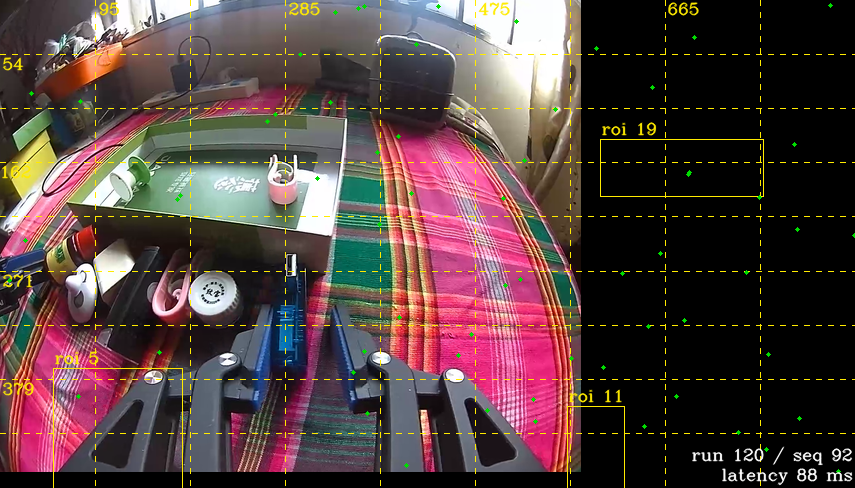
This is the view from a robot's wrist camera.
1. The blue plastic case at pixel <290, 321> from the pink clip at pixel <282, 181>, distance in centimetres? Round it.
12 cm
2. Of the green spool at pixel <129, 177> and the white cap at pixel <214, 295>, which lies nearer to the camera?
The white cap
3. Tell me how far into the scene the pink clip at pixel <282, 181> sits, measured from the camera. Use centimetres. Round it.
19 cm
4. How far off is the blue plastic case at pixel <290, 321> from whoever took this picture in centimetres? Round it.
11 cm
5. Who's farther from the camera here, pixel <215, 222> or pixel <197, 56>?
Pixel <197, 56>
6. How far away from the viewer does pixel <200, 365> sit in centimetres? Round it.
11 cm
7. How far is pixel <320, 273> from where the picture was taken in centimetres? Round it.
14 cm
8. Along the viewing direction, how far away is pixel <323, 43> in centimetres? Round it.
38 cm
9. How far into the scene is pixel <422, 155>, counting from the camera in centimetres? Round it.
24 cm
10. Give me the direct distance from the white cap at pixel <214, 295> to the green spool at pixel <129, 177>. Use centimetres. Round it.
16 cm
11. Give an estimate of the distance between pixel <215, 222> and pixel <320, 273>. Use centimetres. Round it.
7 cm
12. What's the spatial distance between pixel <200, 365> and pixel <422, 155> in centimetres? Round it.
29 cm
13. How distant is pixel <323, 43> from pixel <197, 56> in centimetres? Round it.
29 cm
